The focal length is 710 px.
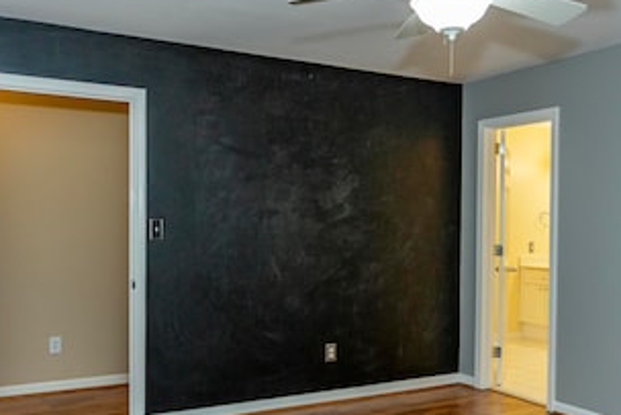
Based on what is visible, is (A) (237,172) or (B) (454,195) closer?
(A) (237,172)

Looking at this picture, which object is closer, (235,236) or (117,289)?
(235,236)

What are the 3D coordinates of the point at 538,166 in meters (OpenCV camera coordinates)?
(2.48, -0.44, 7.65)

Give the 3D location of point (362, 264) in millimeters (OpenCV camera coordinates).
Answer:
(386, 425, 5181)

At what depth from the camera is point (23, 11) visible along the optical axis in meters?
3.94

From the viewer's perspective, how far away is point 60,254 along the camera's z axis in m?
5.44

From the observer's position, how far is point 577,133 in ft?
15.3

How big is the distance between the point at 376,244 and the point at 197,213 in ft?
4.61

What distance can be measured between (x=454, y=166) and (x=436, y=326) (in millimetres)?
1263

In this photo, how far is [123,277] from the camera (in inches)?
223

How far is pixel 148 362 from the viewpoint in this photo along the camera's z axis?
4.41 m

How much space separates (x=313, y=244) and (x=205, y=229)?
0.80 metres

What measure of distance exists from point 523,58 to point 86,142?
328cm

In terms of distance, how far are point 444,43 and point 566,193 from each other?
1.31 meters

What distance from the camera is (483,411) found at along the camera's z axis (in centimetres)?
473

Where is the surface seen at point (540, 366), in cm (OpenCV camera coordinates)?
(204, 142, 615)

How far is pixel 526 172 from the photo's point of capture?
761 cm

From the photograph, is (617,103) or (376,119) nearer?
(617,103)

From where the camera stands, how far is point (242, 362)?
470cm

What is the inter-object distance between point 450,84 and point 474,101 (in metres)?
0.24

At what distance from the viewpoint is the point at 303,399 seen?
491 cm
